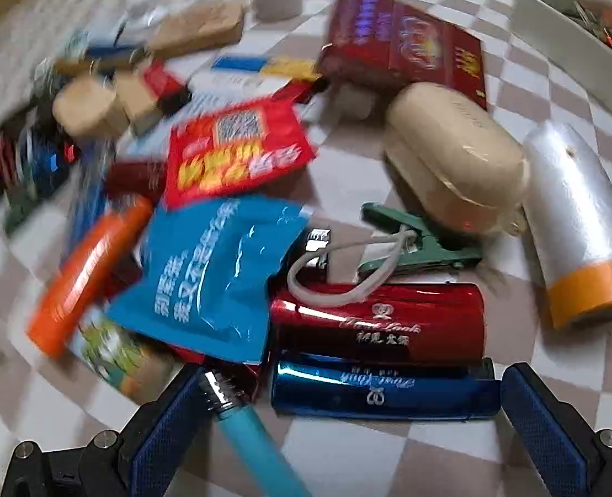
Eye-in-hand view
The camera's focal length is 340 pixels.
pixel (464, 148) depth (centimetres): 10.8
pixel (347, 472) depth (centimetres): 9.5
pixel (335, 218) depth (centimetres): 14.1
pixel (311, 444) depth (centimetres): 10.1
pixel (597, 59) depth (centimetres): 16.6
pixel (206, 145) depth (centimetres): 14.4
